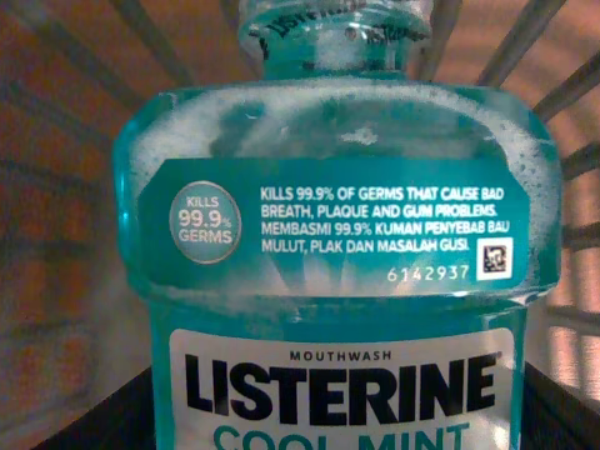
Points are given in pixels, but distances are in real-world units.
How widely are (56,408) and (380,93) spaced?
202 millimetres

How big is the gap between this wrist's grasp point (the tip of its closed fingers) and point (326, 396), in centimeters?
3.6

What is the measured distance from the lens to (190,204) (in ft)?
0.21

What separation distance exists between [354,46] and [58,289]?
178mm

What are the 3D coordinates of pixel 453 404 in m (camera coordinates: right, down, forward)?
(0.024, 0.028, 0.060)

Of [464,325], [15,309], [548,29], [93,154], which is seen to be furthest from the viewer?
[93,154]

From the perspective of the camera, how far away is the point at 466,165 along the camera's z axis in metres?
0.06

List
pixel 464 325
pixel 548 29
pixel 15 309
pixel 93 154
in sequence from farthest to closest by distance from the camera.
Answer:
pixel 93 154, pixel 15 309, pixel 548 29, pixel 464 325

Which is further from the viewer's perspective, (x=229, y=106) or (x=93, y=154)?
(x=93, y=154)

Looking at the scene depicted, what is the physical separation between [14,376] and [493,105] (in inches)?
7.70

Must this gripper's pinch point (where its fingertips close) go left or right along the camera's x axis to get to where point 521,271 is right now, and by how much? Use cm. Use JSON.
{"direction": "right", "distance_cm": 2.7}

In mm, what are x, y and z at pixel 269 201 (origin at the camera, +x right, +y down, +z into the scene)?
(-4, -3, 59)

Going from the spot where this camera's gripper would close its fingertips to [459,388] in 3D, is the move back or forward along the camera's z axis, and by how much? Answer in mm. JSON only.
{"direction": "back", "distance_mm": 35}

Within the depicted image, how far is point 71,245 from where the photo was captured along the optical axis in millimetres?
199

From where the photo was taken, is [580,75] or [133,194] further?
[580,75]

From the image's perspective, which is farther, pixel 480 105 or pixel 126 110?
pixel 126 110

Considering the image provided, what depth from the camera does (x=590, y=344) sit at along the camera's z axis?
0.16 meters

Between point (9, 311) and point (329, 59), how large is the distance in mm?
165

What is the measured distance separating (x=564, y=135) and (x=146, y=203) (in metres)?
0.17

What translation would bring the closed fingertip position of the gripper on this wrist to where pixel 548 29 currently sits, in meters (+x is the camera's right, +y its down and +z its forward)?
(0.075, -0.100, 0.034)

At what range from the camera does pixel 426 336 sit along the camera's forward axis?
59mm

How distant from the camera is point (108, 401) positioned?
0.236 feet

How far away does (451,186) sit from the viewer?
59mm

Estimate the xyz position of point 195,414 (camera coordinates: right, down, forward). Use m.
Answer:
(-0.016, 0.029, 0.064)

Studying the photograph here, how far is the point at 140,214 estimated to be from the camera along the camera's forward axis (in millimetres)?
66

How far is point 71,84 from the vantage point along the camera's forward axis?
0.542 feet

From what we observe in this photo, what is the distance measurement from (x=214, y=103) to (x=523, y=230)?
0.172 feet
